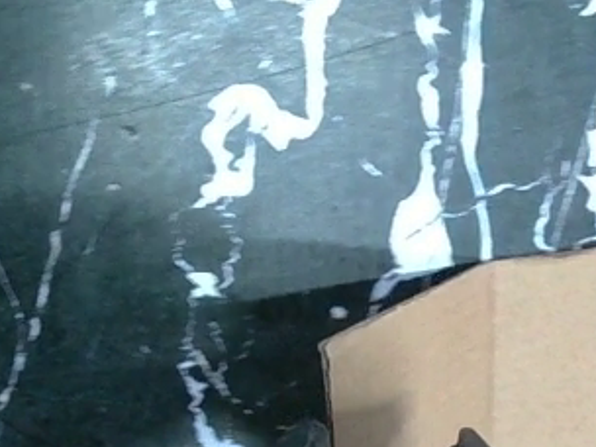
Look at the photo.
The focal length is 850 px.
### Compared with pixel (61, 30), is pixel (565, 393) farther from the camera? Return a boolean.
true

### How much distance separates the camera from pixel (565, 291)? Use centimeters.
18.7

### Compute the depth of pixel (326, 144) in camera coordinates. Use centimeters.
16.5

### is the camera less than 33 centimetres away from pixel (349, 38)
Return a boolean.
true

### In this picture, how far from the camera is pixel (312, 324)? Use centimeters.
17.0

